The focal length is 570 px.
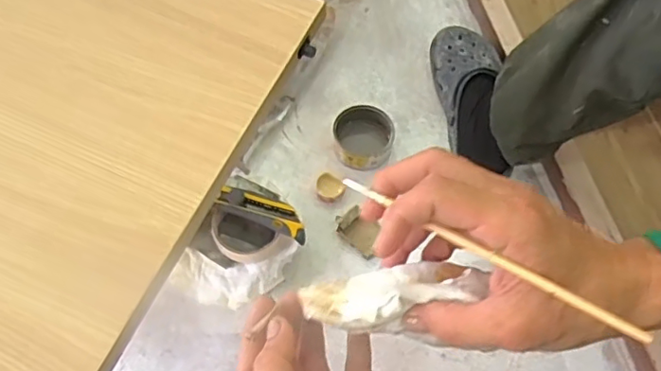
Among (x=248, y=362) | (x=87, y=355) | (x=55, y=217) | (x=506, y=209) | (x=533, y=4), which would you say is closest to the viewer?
(x=506, y=209)

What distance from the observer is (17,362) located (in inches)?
13.66

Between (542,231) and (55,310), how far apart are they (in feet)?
0.965

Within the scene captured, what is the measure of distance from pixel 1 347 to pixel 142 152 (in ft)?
0.508

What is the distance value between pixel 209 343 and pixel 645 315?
537 mm

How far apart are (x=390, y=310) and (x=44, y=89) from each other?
1.050 ft

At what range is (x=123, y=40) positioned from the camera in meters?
0.465

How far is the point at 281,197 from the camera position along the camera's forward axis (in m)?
0.753

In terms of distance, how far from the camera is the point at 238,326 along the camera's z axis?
0.706 m

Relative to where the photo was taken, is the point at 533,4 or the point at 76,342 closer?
the point at 76,342

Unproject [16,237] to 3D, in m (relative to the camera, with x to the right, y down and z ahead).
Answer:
(-0.212, 0.035, 0.384)

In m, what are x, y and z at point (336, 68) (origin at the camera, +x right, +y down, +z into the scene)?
(0.010, -0.183, 0.890)

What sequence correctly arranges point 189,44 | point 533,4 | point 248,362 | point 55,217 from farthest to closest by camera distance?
1. point 533,4
2. point 189,44
3. point 55,217
4. point 248,362

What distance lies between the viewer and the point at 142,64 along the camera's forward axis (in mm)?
453

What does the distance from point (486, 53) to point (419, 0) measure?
188mm

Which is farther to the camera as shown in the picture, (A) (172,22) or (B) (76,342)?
(A) (172,22)

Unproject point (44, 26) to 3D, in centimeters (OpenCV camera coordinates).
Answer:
(-23.4, -13.0, 46.7)

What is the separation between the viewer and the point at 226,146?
1.364 ft

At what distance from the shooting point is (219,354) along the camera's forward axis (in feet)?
2.275

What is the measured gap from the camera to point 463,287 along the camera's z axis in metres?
0.313

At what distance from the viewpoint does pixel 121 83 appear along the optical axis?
0.444m

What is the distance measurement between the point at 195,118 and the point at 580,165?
22.15 inches

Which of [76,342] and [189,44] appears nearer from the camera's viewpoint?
[76,342]
